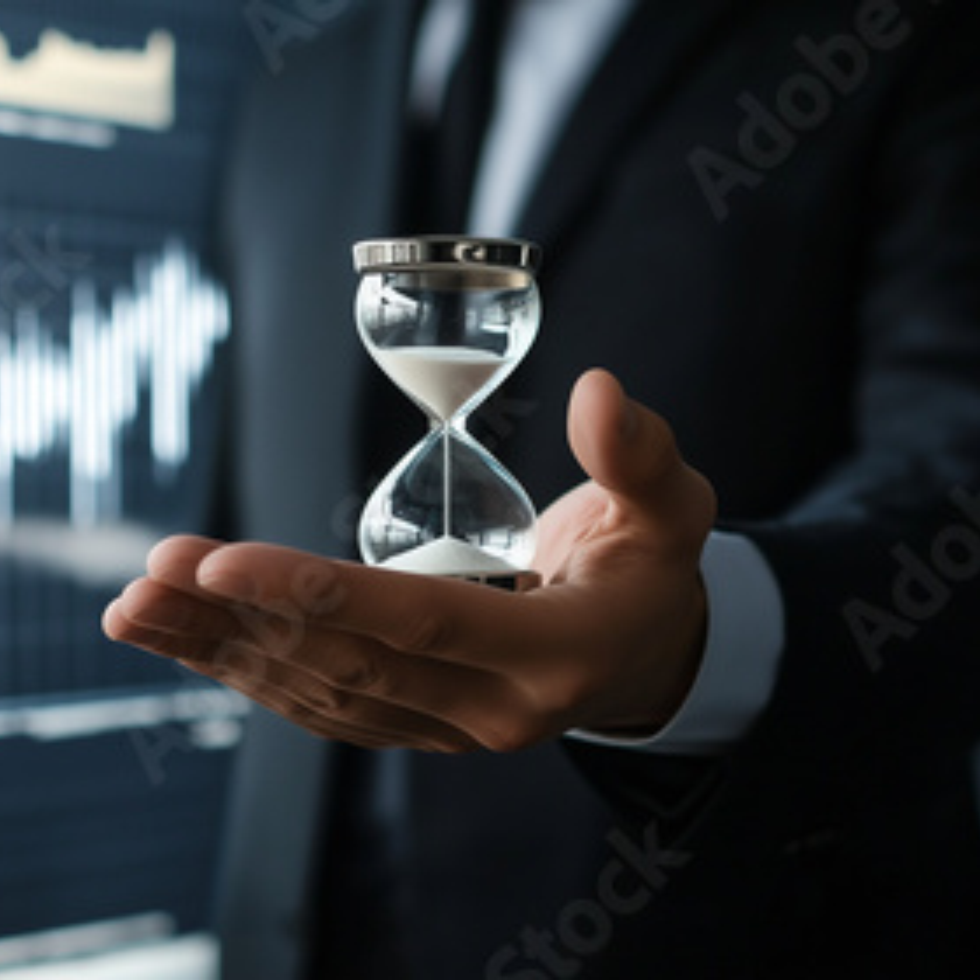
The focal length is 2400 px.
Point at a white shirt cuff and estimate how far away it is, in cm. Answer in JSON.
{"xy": [722, 656], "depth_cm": 75.4}
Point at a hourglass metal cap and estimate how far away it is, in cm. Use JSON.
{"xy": [442, 253], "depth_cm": 72.4}
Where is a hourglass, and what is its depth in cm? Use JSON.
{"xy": [449, 376], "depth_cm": 73.8}
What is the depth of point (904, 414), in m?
0.96
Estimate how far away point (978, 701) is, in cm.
90.7
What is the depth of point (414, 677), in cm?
67.0
